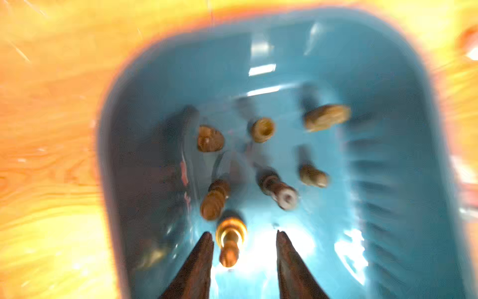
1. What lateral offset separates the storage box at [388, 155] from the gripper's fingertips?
right by 9.8 centimeters
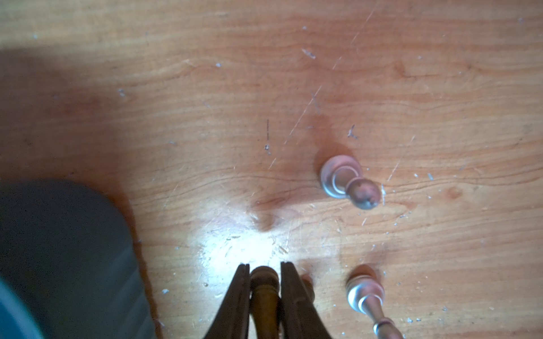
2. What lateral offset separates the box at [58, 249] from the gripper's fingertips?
left by 8.7 centimeters
